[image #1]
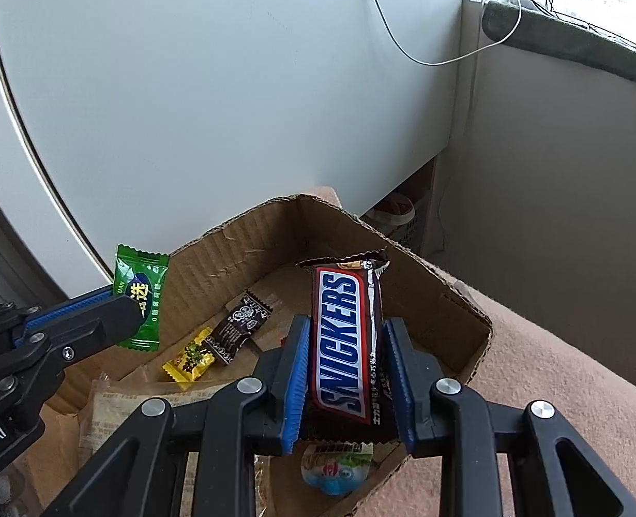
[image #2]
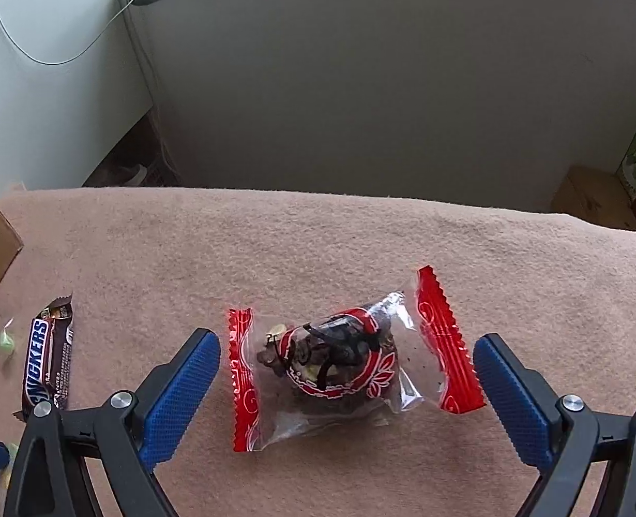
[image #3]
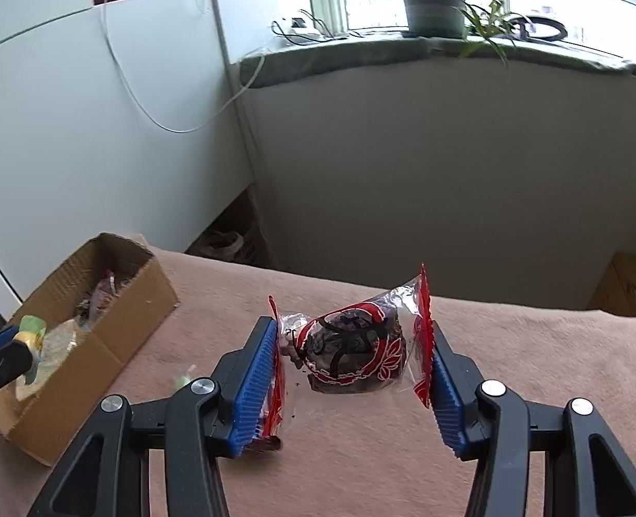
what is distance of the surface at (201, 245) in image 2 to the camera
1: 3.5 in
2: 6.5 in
2
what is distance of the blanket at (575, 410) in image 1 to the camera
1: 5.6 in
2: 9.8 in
1
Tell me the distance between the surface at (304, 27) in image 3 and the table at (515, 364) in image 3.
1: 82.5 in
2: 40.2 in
2
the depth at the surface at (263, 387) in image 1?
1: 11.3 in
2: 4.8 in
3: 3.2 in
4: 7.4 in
3
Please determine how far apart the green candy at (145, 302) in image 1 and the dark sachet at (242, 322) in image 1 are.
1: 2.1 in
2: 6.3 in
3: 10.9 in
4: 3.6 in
4
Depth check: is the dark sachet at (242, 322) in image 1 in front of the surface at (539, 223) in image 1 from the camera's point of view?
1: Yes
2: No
1
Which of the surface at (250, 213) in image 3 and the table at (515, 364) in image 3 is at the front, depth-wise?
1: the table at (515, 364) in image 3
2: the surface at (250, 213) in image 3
1
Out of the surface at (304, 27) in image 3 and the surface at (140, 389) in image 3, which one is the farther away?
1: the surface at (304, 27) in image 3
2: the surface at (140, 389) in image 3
1
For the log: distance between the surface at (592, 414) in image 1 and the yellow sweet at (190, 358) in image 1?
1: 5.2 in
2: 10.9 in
2
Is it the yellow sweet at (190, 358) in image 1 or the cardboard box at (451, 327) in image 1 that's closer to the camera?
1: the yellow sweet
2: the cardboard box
2
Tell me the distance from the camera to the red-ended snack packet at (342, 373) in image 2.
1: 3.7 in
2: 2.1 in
1
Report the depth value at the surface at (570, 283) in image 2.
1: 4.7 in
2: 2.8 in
1
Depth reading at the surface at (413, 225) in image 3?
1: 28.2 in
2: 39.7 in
1
